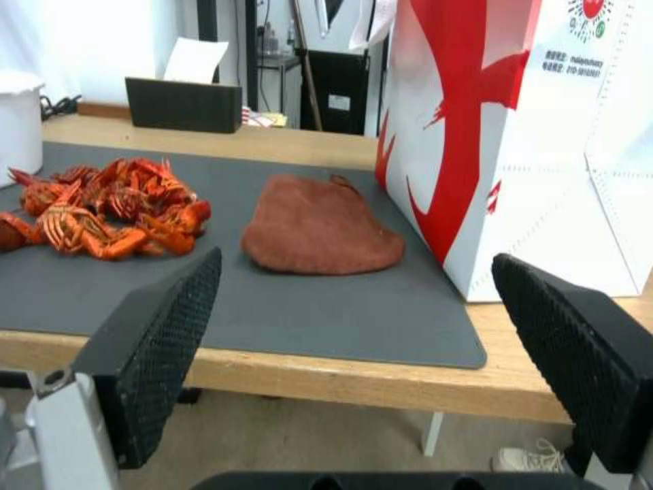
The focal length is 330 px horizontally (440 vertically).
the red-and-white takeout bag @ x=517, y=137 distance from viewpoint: 24.7 cm
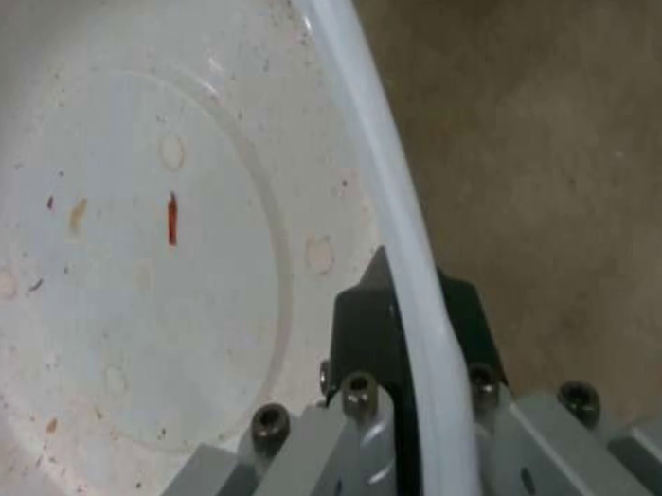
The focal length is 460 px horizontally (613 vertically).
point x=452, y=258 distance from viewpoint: 65.9 cm
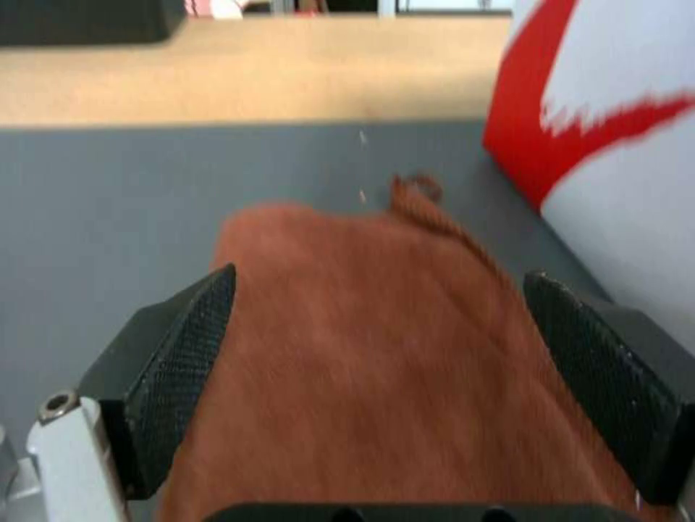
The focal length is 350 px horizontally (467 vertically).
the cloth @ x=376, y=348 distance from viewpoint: 16.2 cm
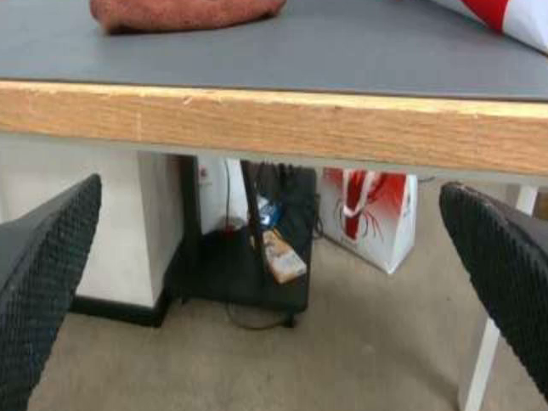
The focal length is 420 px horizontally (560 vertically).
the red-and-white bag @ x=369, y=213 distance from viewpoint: 134.1 cm
